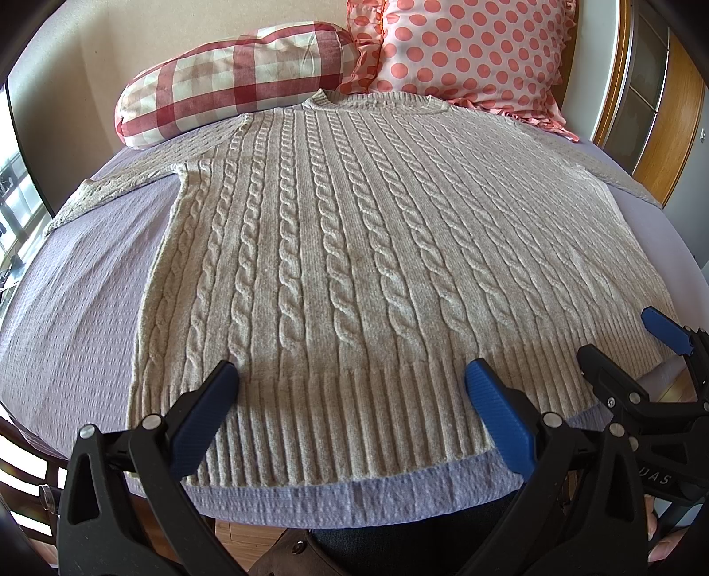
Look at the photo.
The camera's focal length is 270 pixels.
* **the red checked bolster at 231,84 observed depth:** 11 inches.
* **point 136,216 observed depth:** 8 inches.
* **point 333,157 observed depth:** 9 inches.
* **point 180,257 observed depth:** 6 inches.
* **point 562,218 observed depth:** 7 inches.
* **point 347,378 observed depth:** 4 inches.
